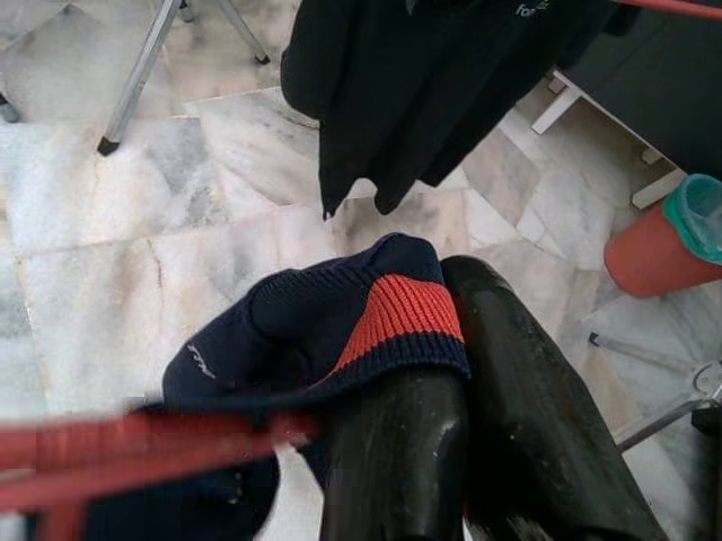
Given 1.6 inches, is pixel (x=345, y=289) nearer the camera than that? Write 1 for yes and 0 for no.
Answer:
0
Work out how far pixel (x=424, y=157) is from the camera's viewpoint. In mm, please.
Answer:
I'd say 737 millimeters.
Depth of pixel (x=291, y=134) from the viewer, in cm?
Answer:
It's roughly 102.0 centimeters from the lens.
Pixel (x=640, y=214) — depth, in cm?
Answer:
It's roughly 135.3 centimeters from the lens.
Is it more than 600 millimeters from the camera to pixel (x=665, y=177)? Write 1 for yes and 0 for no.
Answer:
1
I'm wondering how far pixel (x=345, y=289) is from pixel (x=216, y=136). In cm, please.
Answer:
approx 95.4 centimeters
